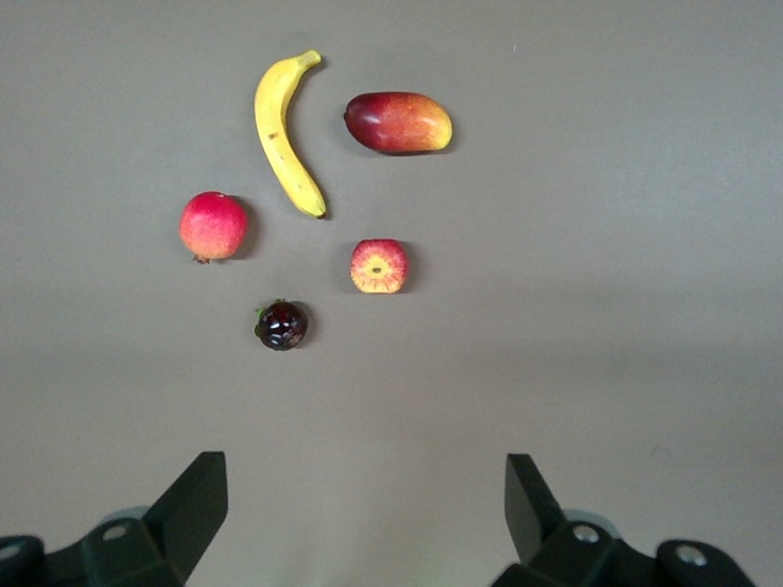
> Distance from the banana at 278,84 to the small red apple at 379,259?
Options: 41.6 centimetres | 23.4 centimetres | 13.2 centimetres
23.4 centimetres
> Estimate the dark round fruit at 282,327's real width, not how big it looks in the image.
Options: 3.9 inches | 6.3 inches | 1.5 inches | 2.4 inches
2.4 inches
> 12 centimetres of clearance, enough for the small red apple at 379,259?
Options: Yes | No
Yes
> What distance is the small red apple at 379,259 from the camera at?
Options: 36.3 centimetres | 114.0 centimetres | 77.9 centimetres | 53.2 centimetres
53.2 centimetres
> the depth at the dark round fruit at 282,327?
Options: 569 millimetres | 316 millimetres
569 millimetres
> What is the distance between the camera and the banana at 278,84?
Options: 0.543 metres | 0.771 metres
0.543 metres
